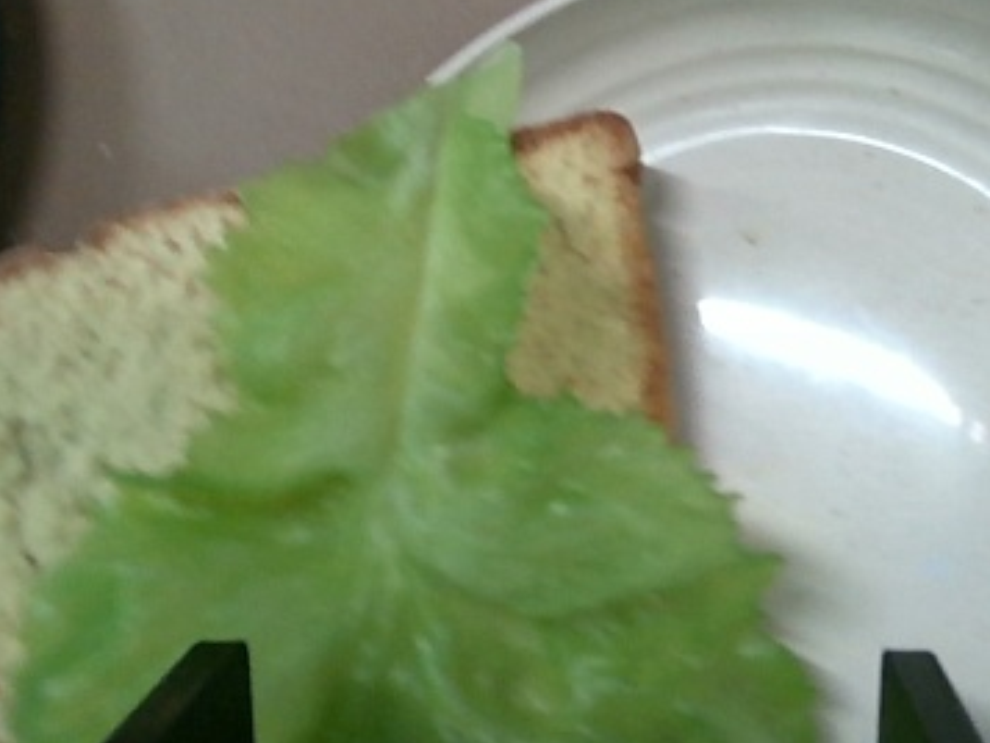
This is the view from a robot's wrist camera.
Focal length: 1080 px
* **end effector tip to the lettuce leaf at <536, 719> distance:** 1.1 centimetres.
